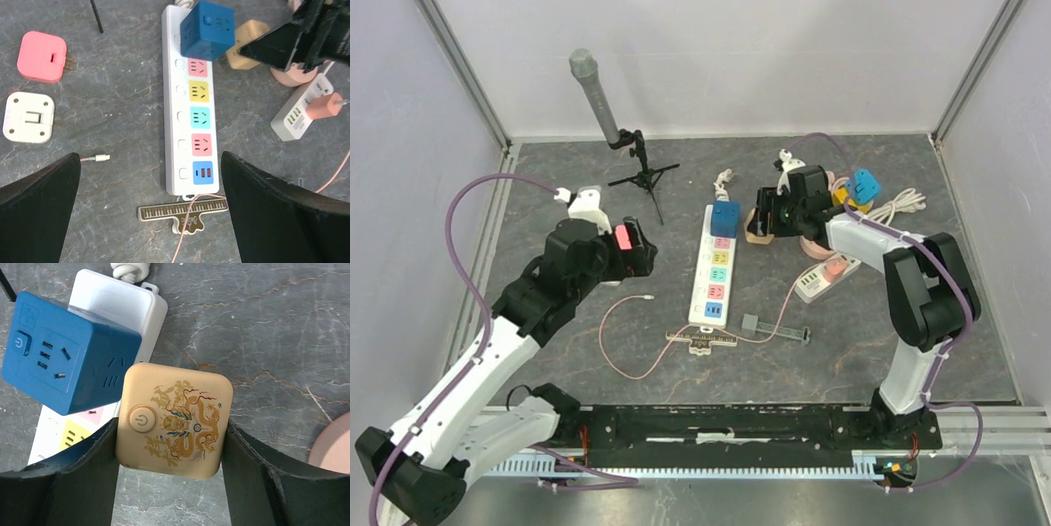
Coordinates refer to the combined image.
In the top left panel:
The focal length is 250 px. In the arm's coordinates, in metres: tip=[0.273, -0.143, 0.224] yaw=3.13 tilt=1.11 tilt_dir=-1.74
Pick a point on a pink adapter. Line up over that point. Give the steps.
Pink adapter: at (42, 57)
Going straight down, the gripper lands at: (104, 169)
Error right in the picture ≈ -0.092 m
Error up in the picture ≈ 0.149 m
Picture right, in the arm's axes = (cos(yaw), sin(yaw)) = (cos(3.13), sin(3.13)) = (-1.000, 0.012)
Picture up, in the arm's axes = (-sin(yaw), cos(yaw)) = (-0.012, -1.000)
Move = error right × picture right + error up × picture up = -0.092 × (-1.000, 0.012) + 0.149 × (-0.012, -1.000) = (0.090, -0.150) m
Target = tip + move = (0.273, -0.143) + (0.090, -0.150) = (0.363, -0.293) m
Length of the move = √(0.090² + (-0.150)²) = 0.175 m
Lined up already (within 0.02 m)? 0.175 ≥ 0.02, so no
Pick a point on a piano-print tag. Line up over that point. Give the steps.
Piano-print tag: at (183, 210)
Going straight down, the gripper lands at: (104, 169)
Error right in the picture ≈ 0.119 m
Error up in the picture ≈ -0.061 m
Picture right, in the arm's axes = (cos(yaw), sin(yaw)) = (cos(3.13), sin(3.13)) = (-1.000, 0.012)
Picture up, in the arm's axes = (-sin(yaw), cos(yaw)) = (-0.012, -1.000)
Move = error right × picture right + error up × picture up = 0.119 × (-1.000, 0.012) + (-0.061) × (-0.012, -1.000) = (-0.118, 0.062) m
Target = tip + move = (0.273, -0.143) + (-0.118, 0.062) = (0.155, -0.081) m
Length of the move = √((-0.118)² + 0.062²) = 0.133 m
Lined up already (within 0.02 m)? 0.133 ≥ 0.02, so no
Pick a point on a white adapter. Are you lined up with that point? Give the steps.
White adapter: at (28, 117)
Going straight down, the gripper lands at: (104, 169)
Error right in the picture ≈ -0.103 m
Error up in the picture ≈ 0.065 m
Picture right, in the arm's axes = (cos(yaw), sin(yaw)) = (cos(3.13), sin(3.13)) = (-1.000, 0.012)
Picture up, in the arm's axes = (-sin(yaw), cos(yaw)) = (-0.012, -1.000)
Move = error right × picture right + error up × picture up = -0.103 × (-1.000, 0.012) + 0.065 × (-0.012, -1.000) = (0.102, -0.066) m
Target = tip + move = (0.273, -0.143) + (0.102, -0.066) = (0.375, -0.209) m
Length of the move = √(0.102² + (-0.066)²) = 0.121 m
Lined up (within 0.02 m)? 0.121 ≥ 0.02, so no
